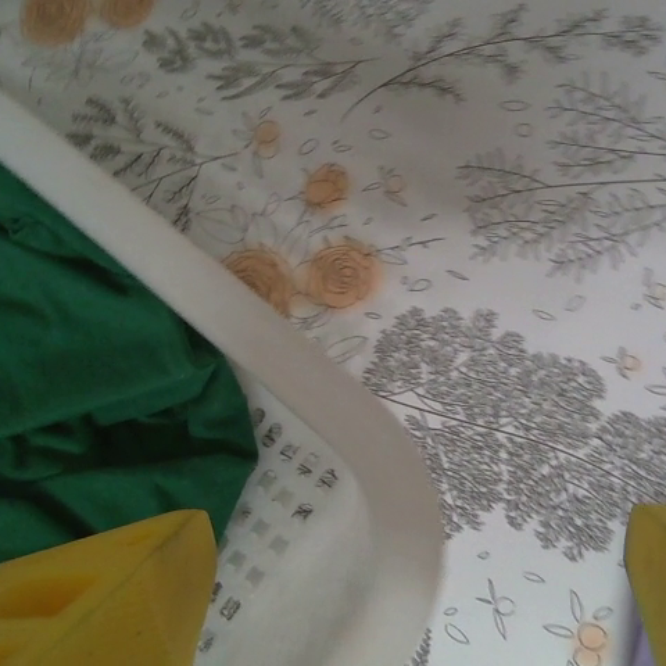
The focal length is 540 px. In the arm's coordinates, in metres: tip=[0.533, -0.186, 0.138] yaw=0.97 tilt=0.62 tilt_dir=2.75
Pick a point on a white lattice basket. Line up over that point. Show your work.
White lattice basket: pixel (330, 555)
Spot straight below the gripper: (428, 517)
Error right in the image ≈ -0.052 m
Error up in the image ≈ -0.033 m
Image right, in the arm's axes = (cos(yaw), sin(yaw)) = (cos(0.97), sin(0.97)) = (0.565, 0.825)
Image up, in the arm's axes = (-sin(yaw), cos(yaw)) = (-0.825, 0.565)
Move = error right × image right + error up × image up = -0.052 × (0.565, 0.825) + (-0.033) × (-0.825, 0.565) = (-0.002, -0.062) m
Goal = tip + move = (0.533, -0.186) + (-0.002, -0.062) = (0.531, -0.248) m
Distance to move = √((-0.002)² + (-0.062)²) = 0.062 m
Lined up before moving (within 0.02 m)? 0.062 ≥ 0.02, so no
